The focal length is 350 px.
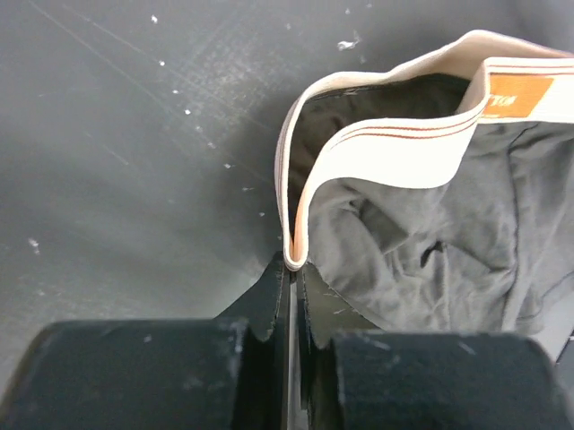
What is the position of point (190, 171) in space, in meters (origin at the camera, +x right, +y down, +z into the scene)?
(-0.043, -0.019, 0.150)

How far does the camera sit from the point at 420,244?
0.204 m

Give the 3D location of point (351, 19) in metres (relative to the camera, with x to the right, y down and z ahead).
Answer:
(0.029, -0.094, 0.167)

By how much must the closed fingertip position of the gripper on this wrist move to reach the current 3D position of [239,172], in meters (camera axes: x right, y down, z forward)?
(-0.024, -0.039, 0.010)

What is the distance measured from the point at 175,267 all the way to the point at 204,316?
0.029 metres

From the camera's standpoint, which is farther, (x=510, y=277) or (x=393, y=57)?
(x=510, y=277)

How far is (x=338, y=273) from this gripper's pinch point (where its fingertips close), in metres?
0.043

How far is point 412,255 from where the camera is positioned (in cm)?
20.2

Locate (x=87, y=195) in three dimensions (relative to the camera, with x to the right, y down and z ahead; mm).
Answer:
(-80, -8, 136)

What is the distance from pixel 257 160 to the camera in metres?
0.161

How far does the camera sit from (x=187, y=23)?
0.457ft

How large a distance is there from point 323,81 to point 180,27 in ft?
0.202

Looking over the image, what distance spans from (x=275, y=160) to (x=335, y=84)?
0.045m

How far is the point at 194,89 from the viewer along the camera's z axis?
0.145 m

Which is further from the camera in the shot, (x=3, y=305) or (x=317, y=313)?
(x=3, y=305)

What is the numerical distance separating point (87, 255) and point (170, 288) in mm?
36

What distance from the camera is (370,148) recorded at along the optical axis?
0.487 feet

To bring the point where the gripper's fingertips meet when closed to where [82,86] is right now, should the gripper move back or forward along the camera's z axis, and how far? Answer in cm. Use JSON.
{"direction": "back", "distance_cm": 2.0}

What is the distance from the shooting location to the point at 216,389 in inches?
1.22

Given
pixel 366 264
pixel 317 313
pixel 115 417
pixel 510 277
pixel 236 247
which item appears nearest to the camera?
pixel 115 417

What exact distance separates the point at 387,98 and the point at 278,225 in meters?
0.084

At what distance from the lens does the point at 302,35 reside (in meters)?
0.159

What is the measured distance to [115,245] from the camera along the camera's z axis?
0.144m

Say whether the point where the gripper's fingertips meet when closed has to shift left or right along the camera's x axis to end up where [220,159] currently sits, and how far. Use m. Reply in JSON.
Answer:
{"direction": "left", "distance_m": 0.032}

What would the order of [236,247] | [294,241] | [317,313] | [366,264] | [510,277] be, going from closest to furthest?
[317,313], [294,241], [236,247], [366,264], [510,277]

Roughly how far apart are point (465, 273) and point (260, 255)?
0.129m
